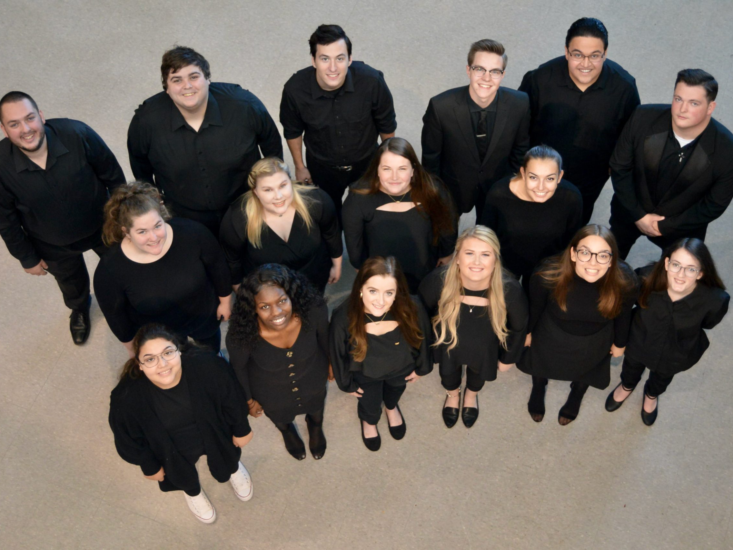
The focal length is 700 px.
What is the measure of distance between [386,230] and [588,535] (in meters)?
1.81

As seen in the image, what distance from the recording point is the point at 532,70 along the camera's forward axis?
4.30 m

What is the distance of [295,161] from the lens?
4.07 meters

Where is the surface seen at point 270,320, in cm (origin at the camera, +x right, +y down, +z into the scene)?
(-41, 19, 301)

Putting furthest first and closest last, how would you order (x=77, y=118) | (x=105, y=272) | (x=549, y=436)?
(x=77, y=118) > (x=549, y=436) > (x=105, y=272)

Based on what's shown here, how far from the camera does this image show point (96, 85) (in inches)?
210

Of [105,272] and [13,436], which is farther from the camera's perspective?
[13,436]

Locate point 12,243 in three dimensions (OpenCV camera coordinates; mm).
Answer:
(-1822, -163, 3630)

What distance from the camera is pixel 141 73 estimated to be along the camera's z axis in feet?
17.7

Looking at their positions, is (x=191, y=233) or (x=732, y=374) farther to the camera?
(x=732, y=374)

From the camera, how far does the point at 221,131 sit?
3.57 meters

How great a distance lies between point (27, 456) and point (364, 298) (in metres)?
2.16

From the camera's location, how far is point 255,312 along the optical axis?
3.02 metres

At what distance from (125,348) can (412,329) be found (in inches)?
75.1

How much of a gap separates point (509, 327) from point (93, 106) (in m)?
3.61

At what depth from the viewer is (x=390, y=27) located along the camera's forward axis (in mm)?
5566

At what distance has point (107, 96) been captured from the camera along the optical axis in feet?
17.3

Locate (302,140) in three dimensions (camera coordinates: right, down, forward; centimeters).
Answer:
(-37, -78, 407)

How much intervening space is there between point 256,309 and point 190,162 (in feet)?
3.32

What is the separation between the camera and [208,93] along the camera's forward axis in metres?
3.56

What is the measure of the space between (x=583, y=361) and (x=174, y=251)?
6.63 ft

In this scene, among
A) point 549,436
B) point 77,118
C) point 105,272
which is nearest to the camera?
point 105,272

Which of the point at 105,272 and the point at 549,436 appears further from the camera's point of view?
the point at 549,436
